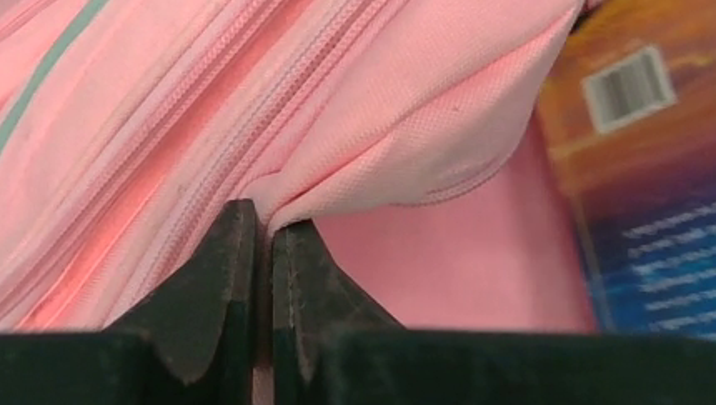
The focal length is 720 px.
Which of these two is further from the camera: the point at (596, 377), the point at (185, 142)?
1: the point at (185, 142)
2: the point at (596, 377)
Answer: 1: the point at (185, 142)
What distance separates the point at (523, 232) from the camera?
1: 15.3 centimeters
2: 32.7 centimeters
3: 22.4 centimeters
Answer: 2: 32.7 centimeters
what depth is the point at (237, 92) at
1: 29.2 centimeters
2: 13.9 centimeters
3: 129.4 centimeters
4: 61.4 centimeters
Answer: 2: 13.9 centimeters
Is it the point at (363, 67) or the point at (97, 257) that's farther from the camera?
1: the point at (363, 67)
2: the point at (97, 257)
Answer: 2: the point at (97, 257)
